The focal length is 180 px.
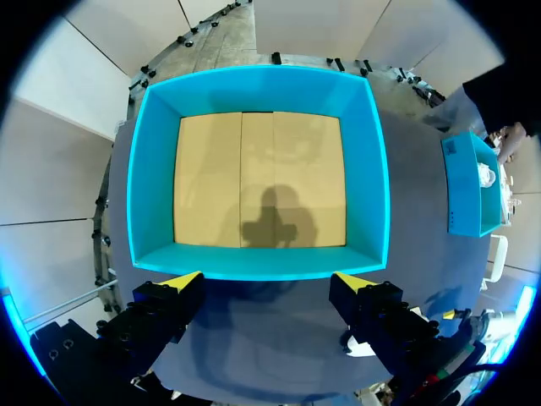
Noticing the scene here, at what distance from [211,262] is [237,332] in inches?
9.34

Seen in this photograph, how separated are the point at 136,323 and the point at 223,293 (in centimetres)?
33.2

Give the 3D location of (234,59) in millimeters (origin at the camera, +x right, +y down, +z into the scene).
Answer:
(-280, -1215, 1081)

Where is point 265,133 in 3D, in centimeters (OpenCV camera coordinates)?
(-0.7, -14.9, 33.8)

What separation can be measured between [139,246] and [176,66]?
171.7cm

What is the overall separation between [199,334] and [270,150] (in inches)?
18.35

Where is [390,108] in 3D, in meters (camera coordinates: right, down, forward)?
(1.054, -0.855, 1.108)

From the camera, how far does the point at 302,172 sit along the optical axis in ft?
1.114

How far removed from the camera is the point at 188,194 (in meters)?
0.337

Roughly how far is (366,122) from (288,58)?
1.419m

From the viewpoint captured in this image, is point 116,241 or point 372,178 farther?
point 116,241

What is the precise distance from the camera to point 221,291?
0.343m

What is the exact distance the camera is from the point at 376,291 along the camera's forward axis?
0.228 feet

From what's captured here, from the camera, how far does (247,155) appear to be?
0.338m

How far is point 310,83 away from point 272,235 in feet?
0.928

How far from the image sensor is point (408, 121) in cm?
34.7

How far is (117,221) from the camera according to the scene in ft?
1.116

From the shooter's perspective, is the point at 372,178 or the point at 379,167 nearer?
the point at 379,167

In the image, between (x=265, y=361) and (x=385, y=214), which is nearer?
(x=385, y=214)

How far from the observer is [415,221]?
0.346 m

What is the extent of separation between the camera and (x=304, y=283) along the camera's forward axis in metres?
0.344

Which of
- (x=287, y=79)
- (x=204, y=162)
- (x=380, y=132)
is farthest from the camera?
(x=204, y=162)

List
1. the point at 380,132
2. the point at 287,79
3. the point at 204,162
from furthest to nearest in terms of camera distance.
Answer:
the point at 204,162 → the point at 287,79 → the point at 380,132
